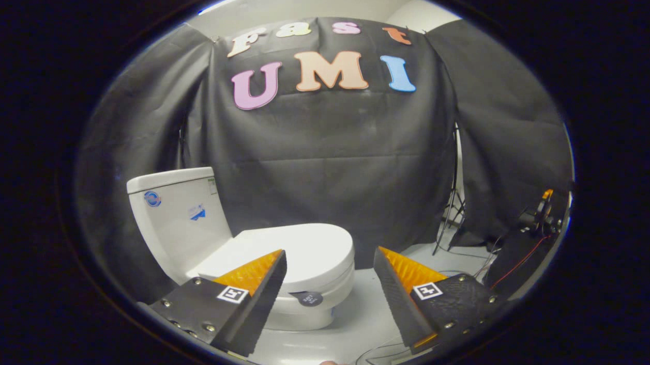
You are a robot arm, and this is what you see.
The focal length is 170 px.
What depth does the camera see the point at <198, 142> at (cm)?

Approximately 72.9 centimeters.

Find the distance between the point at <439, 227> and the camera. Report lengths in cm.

Approximately 90.4 centimeters.

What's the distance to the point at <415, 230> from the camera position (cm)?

Approximately 86.4 centimeters.

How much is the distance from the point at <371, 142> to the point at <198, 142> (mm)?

Approximately 930 millimeters.

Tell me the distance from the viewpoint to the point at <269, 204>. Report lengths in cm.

Approximately 84.2 centimeters.

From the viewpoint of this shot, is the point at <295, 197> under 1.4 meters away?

Yes.

